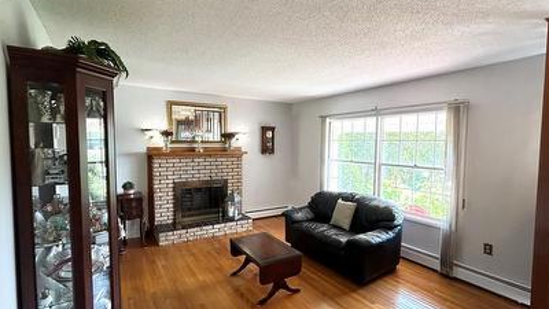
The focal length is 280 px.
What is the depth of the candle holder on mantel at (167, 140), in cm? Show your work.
Endpoints: (163, 129), (168, 149)
Actual size ≈ 34.1 cm
Size in the image = √((168 − 163)² + (149 − 129)²) = 21 px
Distance = focal length × actual size ÷ size in the image = 280 × 34.1 ÷ 21 = 454.7 cm
